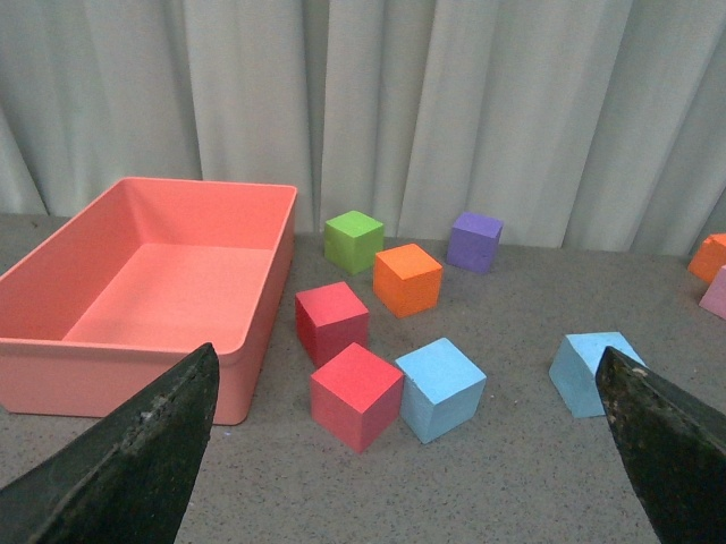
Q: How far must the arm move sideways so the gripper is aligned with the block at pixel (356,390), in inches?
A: 0.6 to the left
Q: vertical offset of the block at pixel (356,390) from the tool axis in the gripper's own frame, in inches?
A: 8.2 down
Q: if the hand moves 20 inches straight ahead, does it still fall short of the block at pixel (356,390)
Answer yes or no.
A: No.
